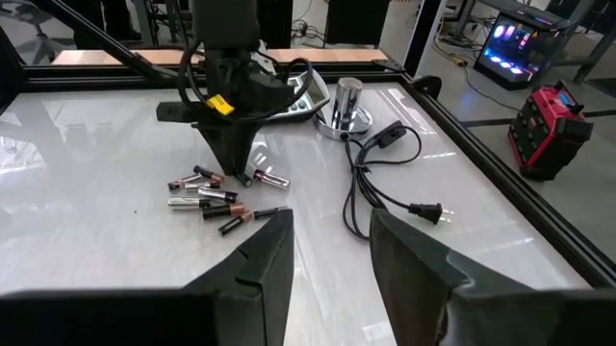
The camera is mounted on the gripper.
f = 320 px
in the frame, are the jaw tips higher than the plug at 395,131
no
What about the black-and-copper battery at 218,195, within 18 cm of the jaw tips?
no
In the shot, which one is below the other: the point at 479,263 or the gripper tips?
the point at 479,263
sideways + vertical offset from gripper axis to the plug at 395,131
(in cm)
right: 12.7; down: 5.6
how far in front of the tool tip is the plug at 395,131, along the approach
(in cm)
38.9
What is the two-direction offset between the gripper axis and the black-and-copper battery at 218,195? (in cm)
left: 11.7; down: 10.3
